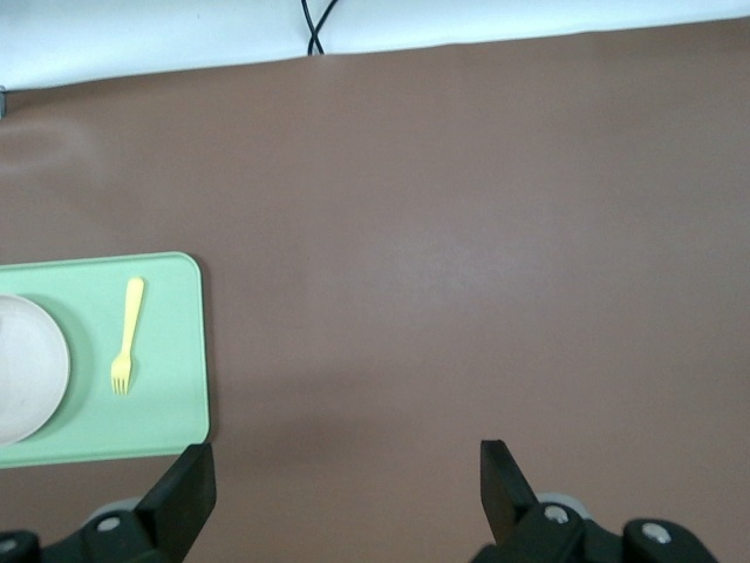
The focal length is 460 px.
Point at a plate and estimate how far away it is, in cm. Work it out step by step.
Location: (35, 360)
Endpoints: (35, 304), (35, 432)
Size in the image = 432 − 304 = 128 px
Real size ≈ 16.8 cm
Distance from the camera = focal length × real size ÷ size in the image = 460 × 16.8 ÷ 128 = 60.4 cm
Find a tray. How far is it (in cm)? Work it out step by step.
Location: (159, 416)
Endpoints: (91, 260), (107, 458)
Size in the image = √((107 − 91)² + (458 − 260)²) = 199 px
Real size ≈ 26.7 cm
Distance from the camera = focal length × real size ÷ size in the image = 460 × 26.7 ÷ 199 = 61.7 cm
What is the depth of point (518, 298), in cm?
60.9
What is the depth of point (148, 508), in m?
0.113
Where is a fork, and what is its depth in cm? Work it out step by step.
Location: (134, 293)
Endpoints: (117, 393), (135, 277)
Size in the image = √((135 − 117)² + (393 − 277)²) = 117 px
Real size ≈ 15.7 cm
Distance from the camera = focal length × real size ÷ size in the image = 460 × 15.7 ÷ 117 = 61.7 cm
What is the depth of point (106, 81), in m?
0.633
